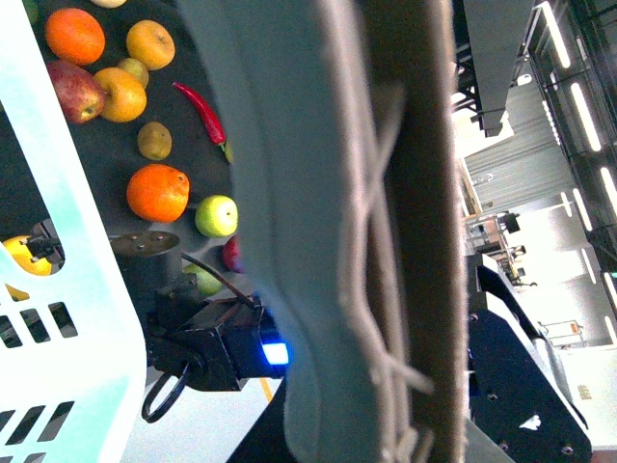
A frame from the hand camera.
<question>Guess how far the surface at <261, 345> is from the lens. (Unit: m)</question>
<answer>0.301m</answer>
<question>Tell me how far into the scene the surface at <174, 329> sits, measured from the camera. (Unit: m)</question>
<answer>0.326m</answer>
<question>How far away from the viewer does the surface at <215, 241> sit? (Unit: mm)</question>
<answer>739mm</answer>
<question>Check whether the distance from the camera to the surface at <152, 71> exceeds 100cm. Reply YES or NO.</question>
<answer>NO</answer>
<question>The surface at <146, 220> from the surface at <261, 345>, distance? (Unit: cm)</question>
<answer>40.3cm</answer>
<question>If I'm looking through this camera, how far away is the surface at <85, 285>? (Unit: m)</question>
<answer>0.217m</answer>
